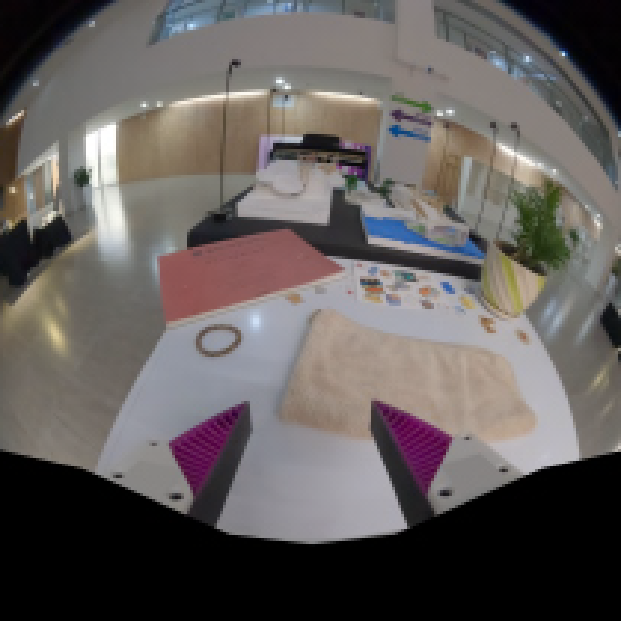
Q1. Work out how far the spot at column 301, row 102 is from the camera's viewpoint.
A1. 398.3 centimeters

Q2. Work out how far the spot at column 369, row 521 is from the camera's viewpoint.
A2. 20.0 centimeters

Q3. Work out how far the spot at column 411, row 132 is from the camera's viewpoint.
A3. 259.2 centimeters

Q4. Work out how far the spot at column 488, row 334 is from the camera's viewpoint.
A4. 45.8 centimeters

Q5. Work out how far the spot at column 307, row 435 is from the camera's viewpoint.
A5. 28.3 centimeters

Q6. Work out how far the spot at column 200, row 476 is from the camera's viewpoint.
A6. 7.7 centimeters

